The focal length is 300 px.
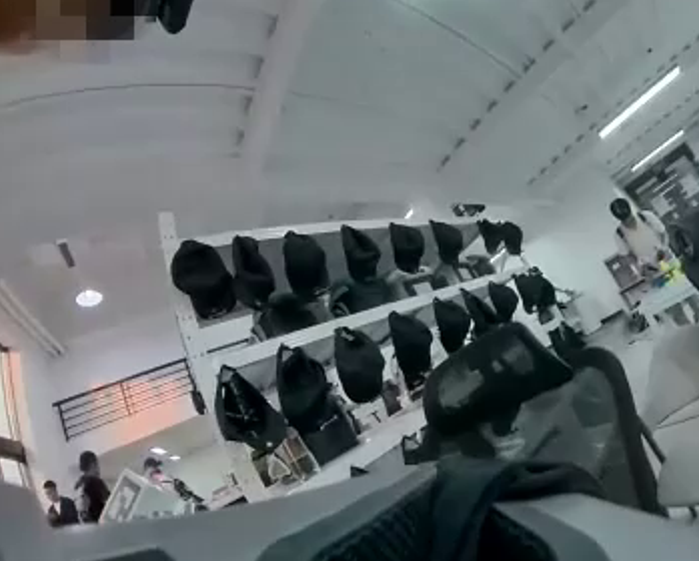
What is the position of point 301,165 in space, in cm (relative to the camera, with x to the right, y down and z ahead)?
(-39.0, -88.1, 235.6)

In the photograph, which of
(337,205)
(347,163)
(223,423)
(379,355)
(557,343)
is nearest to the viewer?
(223,423)

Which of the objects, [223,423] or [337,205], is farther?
[337,205]

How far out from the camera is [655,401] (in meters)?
0.65

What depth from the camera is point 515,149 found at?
306.7 cm

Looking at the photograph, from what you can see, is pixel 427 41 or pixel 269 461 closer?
pixel 269 461

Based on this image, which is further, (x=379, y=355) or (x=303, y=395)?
(x=379, y=355)

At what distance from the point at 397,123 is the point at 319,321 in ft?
6.06

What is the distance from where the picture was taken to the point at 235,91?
5.388 feet

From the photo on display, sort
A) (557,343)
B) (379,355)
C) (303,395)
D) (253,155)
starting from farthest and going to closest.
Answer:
(253,155), (557,343), (379,355), (303,395)

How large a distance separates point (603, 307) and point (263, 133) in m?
5.31

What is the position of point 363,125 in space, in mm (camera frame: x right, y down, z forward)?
(61, -1174, 2217)

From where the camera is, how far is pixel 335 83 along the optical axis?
1827mm

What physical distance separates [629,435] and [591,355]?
0.595ft

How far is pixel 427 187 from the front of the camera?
3135 millimetres

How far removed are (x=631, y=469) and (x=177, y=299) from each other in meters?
1.24

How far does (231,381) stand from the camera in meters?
0.81

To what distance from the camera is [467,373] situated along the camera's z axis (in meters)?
0.62

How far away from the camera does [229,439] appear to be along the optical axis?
0.72 metres

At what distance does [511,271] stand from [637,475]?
1.52 m

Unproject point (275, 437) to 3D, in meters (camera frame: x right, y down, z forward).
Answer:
(-0.213, 0.405, 0.757)

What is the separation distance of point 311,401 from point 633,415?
31.18 inches

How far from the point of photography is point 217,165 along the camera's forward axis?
2.04 meters
